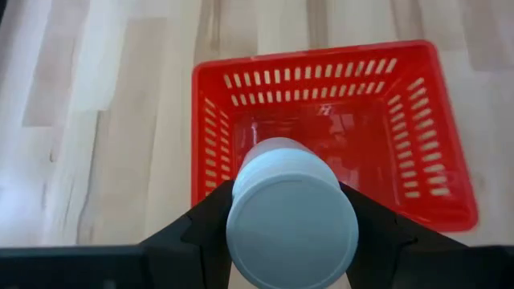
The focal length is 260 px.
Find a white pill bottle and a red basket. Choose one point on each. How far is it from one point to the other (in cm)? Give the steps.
White pill bottle: at (291, 217), depth ≈ 7.3 cm
Red basket: at (418, 144), depth ≈ 17.6 cm
Difference in the image plane ≈ 10.1 cm
Depth difference = 17.6 - 7.3 = 10.3 cm
Total distance = √(difference in the image plane² + depth difference²) = √(10.1² + 10.3²) = 14.4 cm
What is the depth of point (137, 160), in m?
0.222
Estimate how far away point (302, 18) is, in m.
0.241
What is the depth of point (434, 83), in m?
0.158
